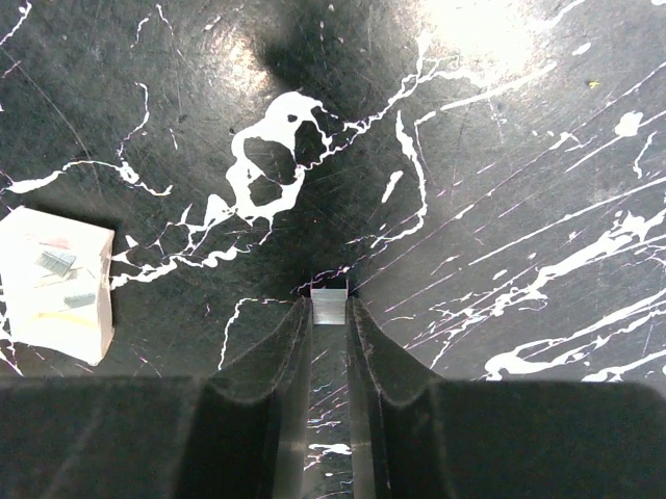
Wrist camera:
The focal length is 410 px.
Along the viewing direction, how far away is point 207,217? Approx. 129 millimetres.
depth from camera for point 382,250 Approx. 135 millimetres.
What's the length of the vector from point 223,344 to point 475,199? Approx. 111 millimetres.
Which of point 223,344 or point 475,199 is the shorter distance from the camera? Point 475,199.
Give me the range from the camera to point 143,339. Approx. 165 millimetres.
